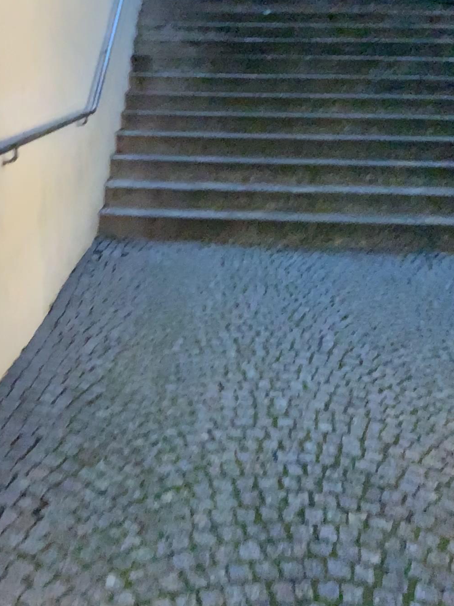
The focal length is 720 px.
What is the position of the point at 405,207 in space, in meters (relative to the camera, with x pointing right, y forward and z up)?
(1.22, 4.97, 0.65)

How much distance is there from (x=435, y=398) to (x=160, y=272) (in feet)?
5.79

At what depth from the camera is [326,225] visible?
4.79 m

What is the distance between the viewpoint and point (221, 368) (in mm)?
2844

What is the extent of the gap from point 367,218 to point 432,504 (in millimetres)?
3030

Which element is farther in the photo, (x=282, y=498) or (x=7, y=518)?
(x=282, y=498)

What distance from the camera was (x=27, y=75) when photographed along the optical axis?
265 centimetres

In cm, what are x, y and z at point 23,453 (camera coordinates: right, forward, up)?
(-60, 216, -45)

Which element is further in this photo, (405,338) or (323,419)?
(405,338)

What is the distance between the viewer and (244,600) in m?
1.67

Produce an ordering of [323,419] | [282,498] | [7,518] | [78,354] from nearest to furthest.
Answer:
[7,518]
[282,498]
[323,419]
[78,354]

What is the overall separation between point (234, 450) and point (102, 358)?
80 centimetres

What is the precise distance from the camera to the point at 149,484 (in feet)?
6.79

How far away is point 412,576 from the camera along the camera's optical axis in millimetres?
1789

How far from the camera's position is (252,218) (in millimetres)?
4788

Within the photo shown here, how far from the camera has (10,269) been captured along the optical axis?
8.55 feet

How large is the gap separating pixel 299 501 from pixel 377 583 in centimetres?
35

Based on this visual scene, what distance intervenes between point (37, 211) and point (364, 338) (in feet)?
4.94

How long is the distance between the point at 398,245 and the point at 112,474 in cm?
296

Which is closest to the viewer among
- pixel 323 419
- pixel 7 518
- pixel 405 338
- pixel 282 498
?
pixel 7 518

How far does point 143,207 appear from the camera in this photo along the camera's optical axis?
15.7ft

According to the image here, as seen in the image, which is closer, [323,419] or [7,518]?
[7,518]

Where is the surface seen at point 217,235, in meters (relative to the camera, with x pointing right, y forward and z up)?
(-0.06, 4.63, 0.43)
